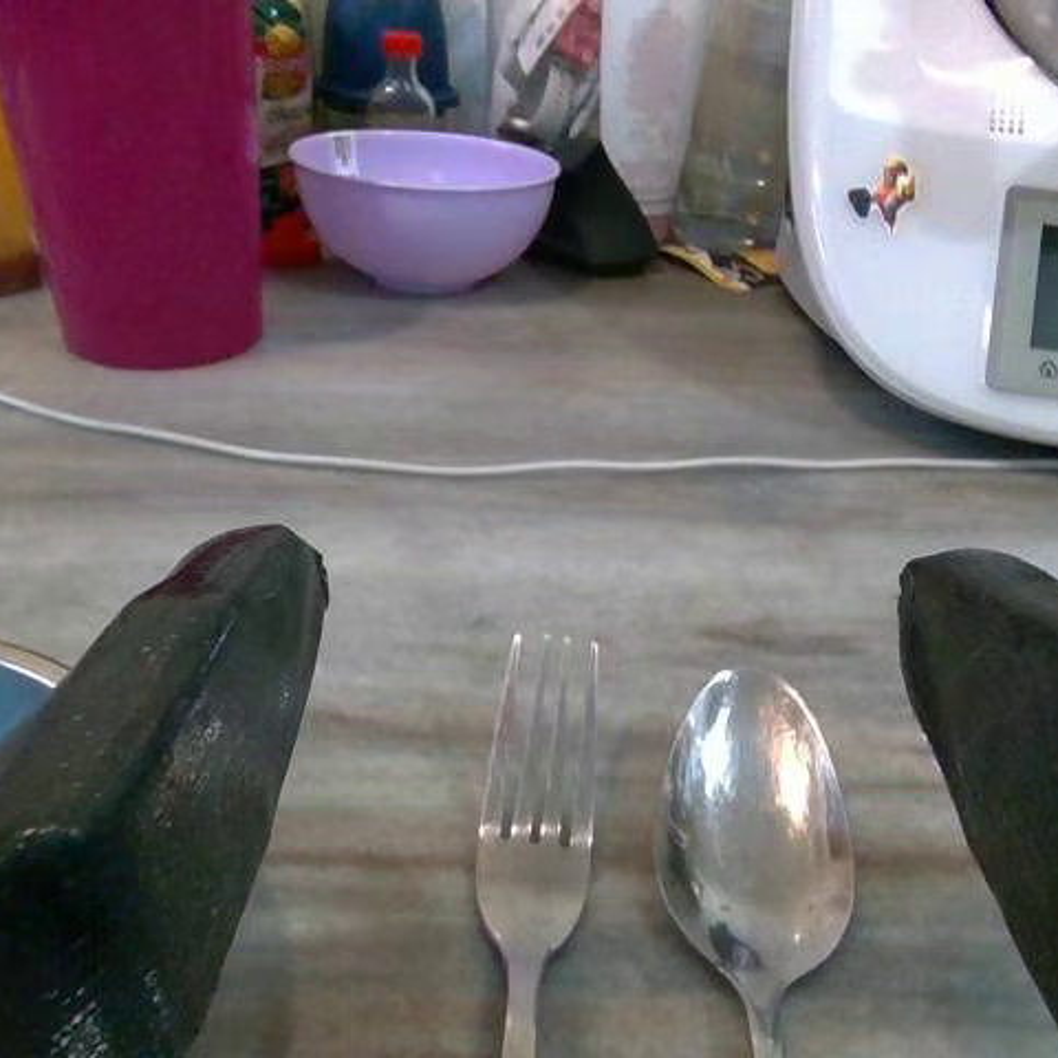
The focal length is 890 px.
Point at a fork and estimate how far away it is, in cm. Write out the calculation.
Location: (534, 825)
Edge pixels: (477, 843), (591, 848)
Apparent size = sqrt((591 - 477)^2 + (848 - 843)^2) = 114 px
Real size ≈ 2.3 cm
Depth = focal length * real size / apparent size = 890 * 2.3 / 114 = 18.0 cm
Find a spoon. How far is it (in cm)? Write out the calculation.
Location: (759, 825)
Edge pixels: (655, 862), (854, 862)
Apparent size = 854 - 655 = 199 px
Real size ≈ 3.8 cm
Depth = focal length * real size / apparent size = 890 * 3.8 / 199 = 17.0 cm
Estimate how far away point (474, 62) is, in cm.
54.9
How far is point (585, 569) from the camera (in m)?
0.272
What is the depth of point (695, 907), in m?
0.164
